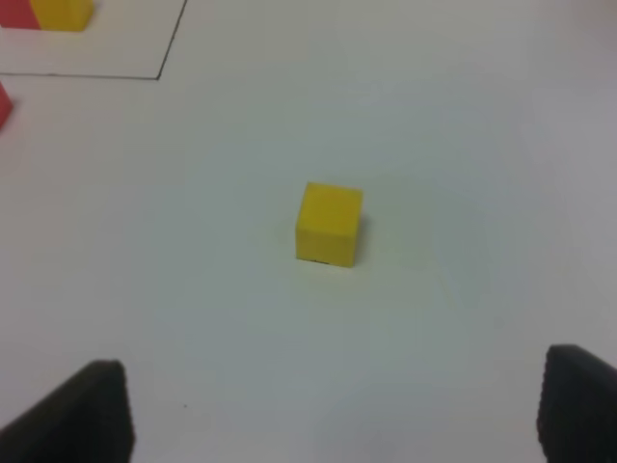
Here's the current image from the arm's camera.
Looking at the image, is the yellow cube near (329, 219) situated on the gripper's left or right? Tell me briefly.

The yellow cube near (329, 219)? right.

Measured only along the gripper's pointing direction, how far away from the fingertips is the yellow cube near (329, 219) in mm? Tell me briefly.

264 mm in the pointing direction.

